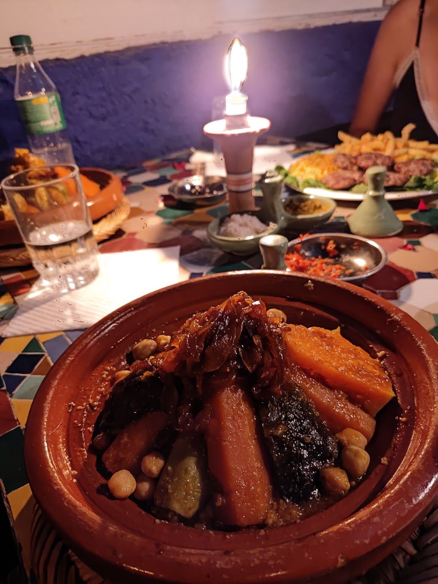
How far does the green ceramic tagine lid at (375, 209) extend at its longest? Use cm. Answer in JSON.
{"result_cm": 7.6}

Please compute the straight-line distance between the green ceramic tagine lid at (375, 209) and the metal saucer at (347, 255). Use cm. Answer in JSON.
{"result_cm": 9.5}

